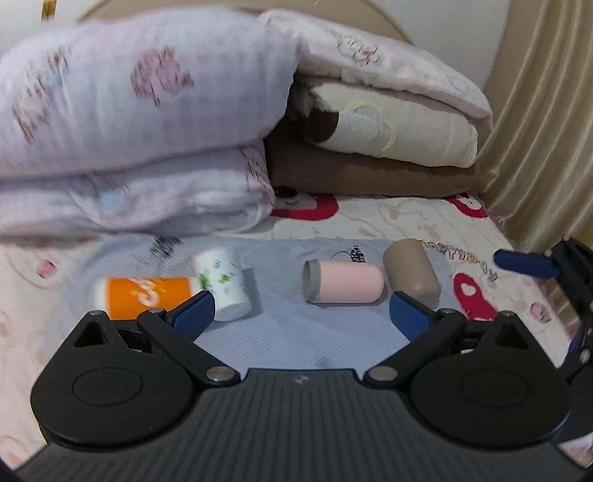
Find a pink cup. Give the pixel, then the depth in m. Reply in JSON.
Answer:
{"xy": [343, 282], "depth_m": 0.372}

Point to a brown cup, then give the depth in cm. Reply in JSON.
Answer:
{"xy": [410, 273], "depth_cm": 39.5}

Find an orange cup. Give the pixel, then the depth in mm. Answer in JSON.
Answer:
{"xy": [145, 295], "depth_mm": 276}

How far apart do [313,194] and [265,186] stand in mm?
202

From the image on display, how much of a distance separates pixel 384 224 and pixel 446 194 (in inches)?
10.25

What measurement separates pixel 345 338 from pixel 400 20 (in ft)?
3.433

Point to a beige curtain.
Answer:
[549,130]

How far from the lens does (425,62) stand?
51.4 centimetres

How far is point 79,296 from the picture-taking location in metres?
0.307

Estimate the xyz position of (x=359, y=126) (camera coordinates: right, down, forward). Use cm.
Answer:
(11.5, -19.9, 50.0)

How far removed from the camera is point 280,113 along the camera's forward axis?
39.6cm

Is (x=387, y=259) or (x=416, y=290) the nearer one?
(x=416, y=290)

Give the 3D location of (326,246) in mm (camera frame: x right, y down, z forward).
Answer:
(47, 28, 486)

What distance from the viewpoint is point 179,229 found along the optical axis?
0.444m

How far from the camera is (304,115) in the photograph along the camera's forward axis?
512 millimetres

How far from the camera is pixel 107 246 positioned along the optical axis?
0.371 meters

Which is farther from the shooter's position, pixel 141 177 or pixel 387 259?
pixel 387 259

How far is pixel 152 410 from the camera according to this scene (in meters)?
0.043

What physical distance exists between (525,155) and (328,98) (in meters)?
0.940

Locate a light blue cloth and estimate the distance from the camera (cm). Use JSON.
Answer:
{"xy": [289, 326], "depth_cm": 36.3}

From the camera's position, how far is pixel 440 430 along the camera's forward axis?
0.039m

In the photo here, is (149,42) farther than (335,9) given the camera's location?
No
